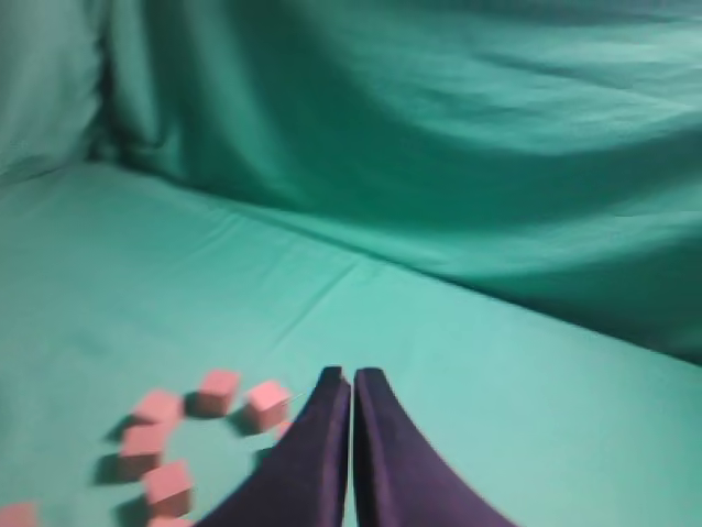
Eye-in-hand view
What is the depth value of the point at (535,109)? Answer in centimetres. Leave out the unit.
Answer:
67.1
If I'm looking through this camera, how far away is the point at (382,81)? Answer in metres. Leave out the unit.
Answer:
0.753
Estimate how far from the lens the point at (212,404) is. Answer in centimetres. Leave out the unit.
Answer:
52.0
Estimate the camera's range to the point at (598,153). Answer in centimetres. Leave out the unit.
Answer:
65.6
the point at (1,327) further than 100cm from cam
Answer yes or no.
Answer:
No
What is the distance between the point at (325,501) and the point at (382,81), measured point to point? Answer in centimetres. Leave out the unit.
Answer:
74.1
